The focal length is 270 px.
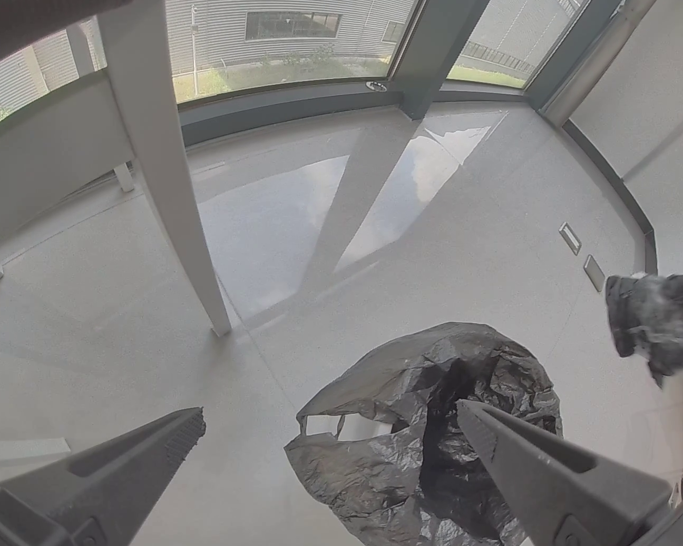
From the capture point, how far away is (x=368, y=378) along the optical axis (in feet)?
0.71

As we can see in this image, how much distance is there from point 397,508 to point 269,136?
28.53 inches

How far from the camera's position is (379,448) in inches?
6.98

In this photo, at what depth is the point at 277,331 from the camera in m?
0.43

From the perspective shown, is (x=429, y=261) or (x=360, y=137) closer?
(x=429, y=261)

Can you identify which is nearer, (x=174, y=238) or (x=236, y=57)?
(x=174, y=238)

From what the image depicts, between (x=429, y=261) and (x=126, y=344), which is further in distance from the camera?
(x=429, y=261)

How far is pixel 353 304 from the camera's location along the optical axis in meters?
0.49

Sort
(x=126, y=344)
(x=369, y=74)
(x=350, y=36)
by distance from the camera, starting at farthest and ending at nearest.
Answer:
(x=369, y=74)
(x=350, y=36)
(x=126, y=344)

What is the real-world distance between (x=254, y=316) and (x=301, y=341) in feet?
0.28

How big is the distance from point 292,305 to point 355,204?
27.9cm

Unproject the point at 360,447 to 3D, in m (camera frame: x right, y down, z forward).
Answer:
(0.015, 0.130, 0.181)

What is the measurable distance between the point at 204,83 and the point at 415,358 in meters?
0.70

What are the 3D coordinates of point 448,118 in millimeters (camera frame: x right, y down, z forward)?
(429, -608, 957)

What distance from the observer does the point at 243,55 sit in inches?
19.89

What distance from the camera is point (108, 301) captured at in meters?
0.36

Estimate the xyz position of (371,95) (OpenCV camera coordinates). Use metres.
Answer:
(0.099, -0.551, 0.753)

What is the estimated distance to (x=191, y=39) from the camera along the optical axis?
0.40 meters

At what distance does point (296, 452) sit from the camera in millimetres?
200

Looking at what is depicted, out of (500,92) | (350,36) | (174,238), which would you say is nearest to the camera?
(174,238)

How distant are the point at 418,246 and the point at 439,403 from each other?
0.38 metres

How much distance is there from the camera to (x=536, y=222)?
32.49 inches

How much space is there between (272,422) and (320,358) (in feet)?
0.41
